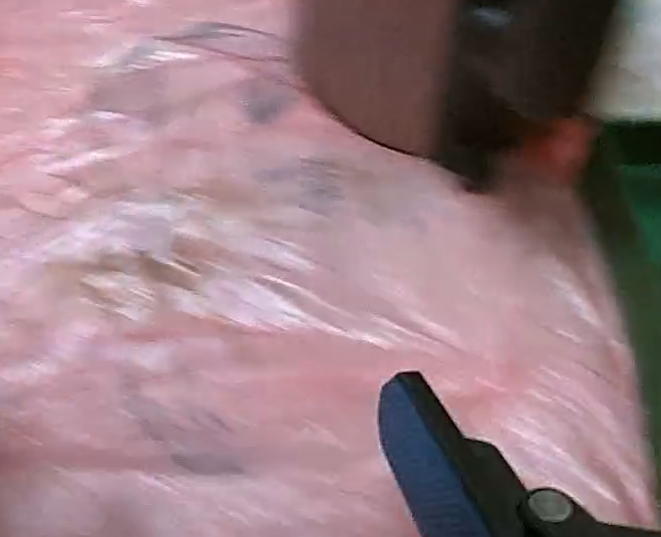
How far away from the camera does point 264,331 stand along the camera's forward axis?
0.211m

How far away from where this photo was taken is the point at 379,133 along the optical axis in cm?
26.4

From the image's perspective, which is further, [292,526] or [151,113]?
[151,113]

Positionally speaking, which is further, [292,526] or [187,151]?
[187,151]

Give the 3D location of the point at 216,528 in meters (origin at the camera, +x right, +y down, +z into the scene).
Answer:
(-0.031, 0.079, 0.172)

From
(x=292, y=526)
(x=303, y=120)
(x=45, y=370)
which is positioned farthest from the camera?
(x=303, y=120)

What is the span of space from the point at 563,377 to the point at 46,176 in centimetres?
21.9

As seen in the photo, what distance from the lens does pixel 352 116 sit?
0.266 meters

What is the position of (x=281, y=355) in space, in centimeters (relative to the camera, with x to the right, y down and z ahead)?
(-1.6, 2.9, 20.6)

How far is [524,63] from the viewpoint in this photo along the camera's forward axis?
15.4cm

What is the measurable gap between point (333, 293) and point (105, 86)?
14.8 centimetres

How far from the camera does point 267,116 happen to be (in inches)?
10.51

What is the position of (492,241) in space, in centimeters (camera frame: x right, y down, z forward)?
(6.4, -0.9, 23.5)

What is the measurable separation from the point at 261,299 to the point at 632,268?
138 mm

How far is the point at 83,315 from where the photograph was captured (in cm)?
20.9

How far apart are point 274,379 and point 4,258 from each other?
11.7 centimetres

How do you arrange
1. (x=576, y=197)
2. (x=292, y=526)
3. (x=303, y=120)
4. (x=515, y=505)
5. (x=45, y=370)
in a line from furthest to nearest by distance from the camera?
1. (x=303, y=120)
2. (x=576, y=197)
3. (x=45, y=370)
4. (x=292, y=526)
5. (x=515, y=505)

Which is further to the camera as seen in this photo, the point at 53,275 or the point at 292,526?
the point at 53,275

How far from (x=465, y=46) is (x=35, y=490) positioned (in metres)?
0.209

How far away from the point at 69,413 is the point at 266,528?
76mm

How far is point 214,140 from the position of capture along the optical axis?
10.04 inches

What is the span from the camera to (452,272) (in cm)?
22.8

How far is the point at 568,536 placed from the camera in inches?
2.99
